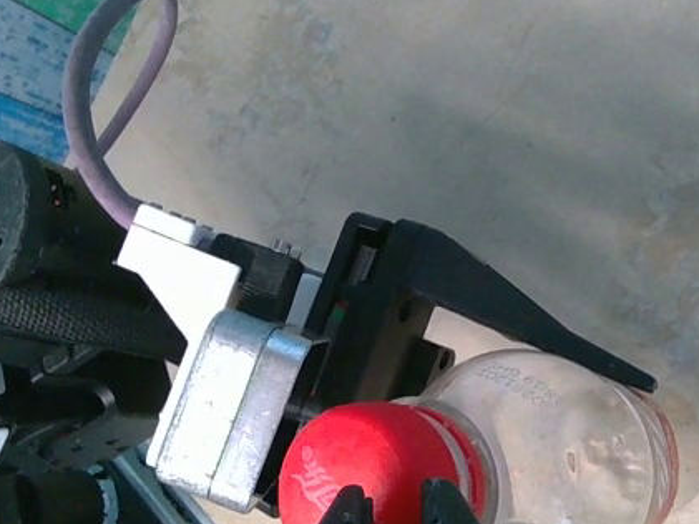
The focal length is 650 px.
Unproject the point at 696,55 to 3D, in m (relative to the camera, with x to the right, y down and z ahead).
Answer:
(0.175, -0.104, 0.322)

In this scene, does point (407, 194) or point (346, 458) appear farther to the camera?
point (407, 194)

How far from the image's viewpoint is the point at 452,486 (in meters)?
0.09

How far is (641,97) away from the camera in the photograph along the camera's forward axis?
0.33 m

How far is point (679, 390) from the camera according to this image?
0.29 meters

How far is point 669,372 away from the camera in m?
0.30

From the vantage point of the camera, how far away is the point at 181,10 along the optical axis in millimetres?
569

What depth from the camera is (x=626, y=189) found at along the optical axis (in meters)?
0.33

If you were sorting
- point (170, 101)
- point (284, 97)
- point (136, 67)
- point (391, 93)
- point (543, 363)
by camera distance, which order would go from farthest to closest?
point (136, 67) > point (170, 101) > point (284, 97) > point (391, 93) > point (543, 363)

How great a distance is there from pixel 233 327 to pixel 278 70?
0.38m

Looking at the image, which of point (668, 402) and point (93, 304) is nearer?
point (93, 304)

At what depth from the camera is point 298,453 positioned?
0.10m

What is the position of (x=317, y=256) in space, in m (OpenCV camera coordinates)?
(-0.020, -0.003, 0.432)

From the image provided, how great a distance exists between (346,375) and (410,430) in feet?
0.26

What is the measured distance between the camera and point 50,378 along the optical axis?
24.9cm

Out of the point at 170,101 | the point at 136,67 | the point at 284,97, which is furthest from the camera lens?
the point at 136,67

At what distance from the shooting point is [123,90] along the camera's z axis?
597 millimetres

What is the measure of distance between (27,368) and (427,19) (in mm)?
311

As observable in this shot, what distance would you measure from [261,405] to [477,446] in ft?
0.15

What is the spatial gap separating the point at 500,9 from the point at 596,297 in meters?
0.19

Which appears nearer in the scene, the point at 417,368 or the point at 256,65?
the point at 417,368

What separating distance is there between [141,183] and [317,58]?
18.9cm

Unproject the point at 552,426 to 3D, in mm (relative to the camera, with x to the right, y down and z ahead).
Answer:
(49, 40, 153)
